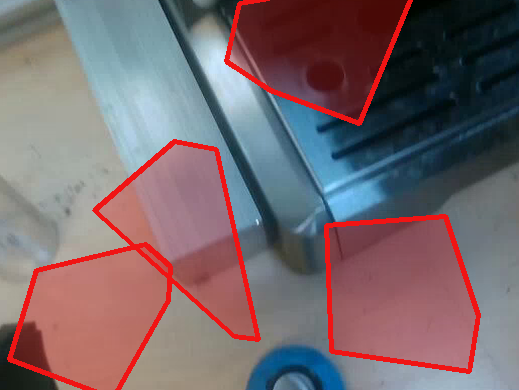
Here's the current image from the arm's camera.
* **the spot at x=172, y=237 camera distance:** 29 cm
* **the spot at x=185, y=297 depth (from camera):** 33 cm
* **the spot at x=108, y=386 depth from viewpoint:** 32 cm
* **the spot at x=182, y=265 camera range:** 30 cm
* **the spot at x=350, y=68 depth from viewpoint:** 31 cm
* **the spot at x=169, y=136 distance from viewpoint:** 31 cm
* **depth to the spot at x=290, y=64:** 31 cm
